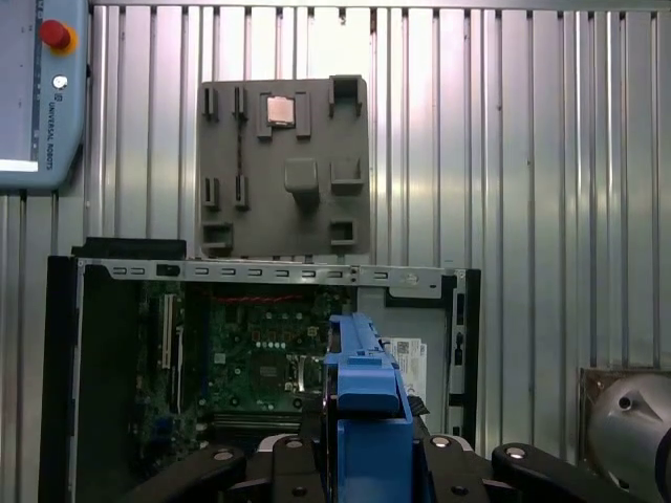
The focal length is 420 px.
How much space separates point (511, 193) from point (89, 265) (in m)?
0.473

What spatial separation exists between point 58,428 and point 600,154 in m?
0.657

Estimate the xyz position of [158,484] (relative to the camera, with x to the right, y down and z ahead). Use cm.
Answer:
(-4.0, 5.3, 9.5)

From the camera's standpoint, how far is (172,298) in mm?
487

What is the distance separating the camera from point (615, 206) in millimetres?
524

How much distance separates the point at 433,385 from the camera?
13.98 inches

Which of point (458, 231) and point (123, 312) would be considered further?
point (458, 231)

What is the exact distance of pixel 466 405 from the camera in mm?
345

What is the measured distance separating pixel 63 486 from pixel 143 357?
6.63 inches

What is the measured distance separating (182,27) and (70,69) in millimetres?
143

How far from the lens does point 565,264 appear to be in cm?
52.2

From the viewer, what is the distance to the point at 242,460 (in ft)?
0.348

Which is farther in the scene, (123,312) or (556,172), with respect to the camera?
(556,172)

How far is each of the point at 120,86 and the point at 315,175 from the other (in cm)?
32.6

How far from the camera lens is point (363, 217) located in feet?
1.690

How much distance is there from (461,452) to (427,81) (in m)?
0.507

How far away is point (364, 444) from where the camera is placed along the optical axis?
4.64 inches

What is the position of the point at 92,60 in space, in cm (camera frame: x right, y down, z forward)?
(-30.5, -24.9, 52.2)

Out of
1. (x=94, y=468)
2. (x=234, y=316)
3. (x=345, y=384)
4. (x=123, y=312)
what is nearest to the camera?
(x=345, y=384)

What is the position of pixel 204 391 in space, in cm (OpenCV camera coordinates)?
(-15.2, 16.1, 49.3)

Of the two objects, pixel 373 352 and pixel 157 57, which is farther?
pixel 157 57

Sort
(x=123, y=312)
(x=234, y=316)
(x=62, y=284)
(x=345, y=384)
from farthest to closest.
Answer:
1. (x=234, y=316)
2. (x=123, y=312)
3. (x=62, y=284)
4. (x=345, y=384)

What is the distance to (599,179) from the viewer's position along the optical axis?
525 mm
